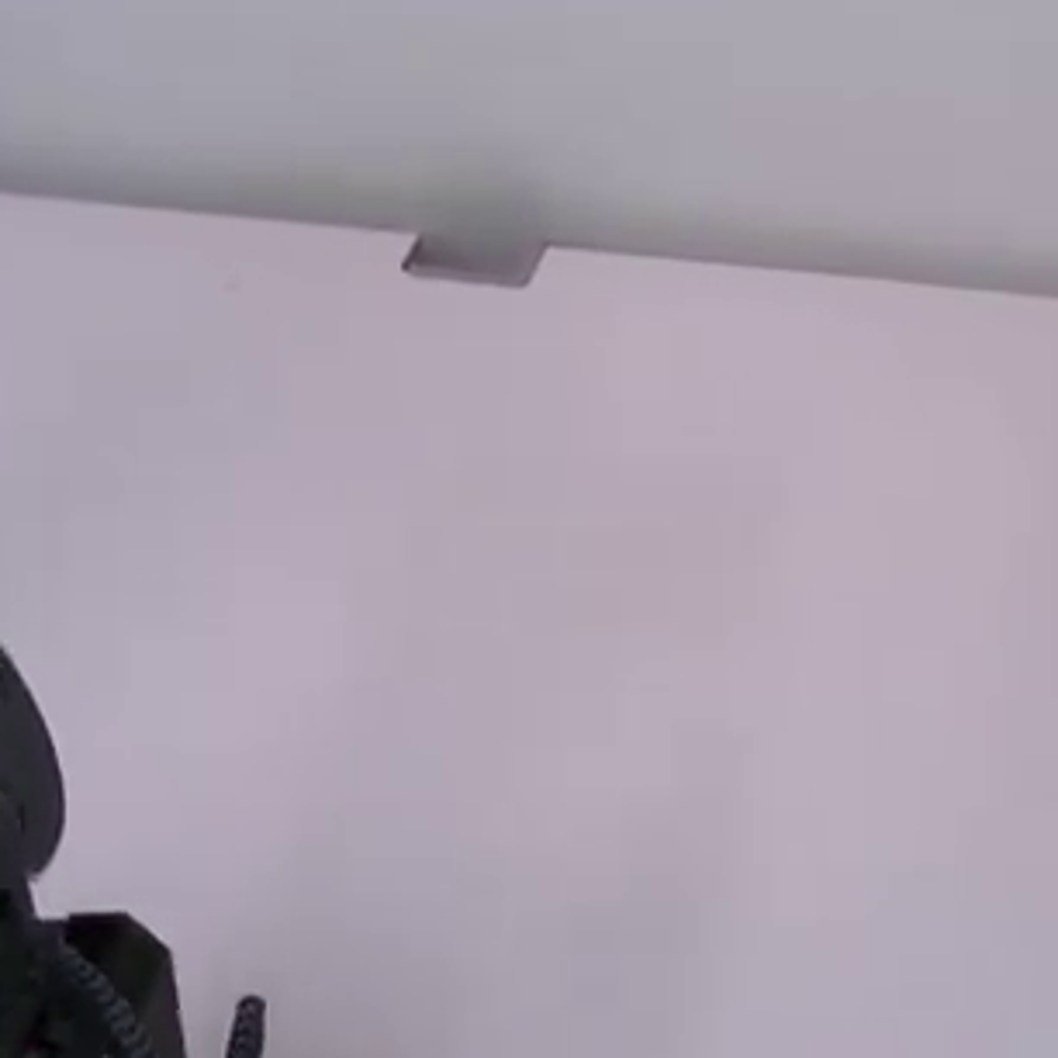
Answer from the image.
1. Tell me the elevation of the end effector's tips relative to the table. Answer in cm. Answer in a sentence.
I'd estimate 30.5 centimeters.
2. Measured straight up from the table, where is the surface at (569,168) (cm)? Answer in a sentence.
It's 2.9 centimeters up.
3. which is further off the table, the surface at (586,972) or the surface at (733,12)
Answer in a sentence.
It's the surface at (733,12).
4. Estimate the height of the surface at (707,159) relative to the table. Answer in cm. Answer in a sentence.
Its height is 4.1 centimeters.
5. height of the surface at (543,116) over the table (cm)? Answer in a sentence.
It's 5.7 centimeters up.
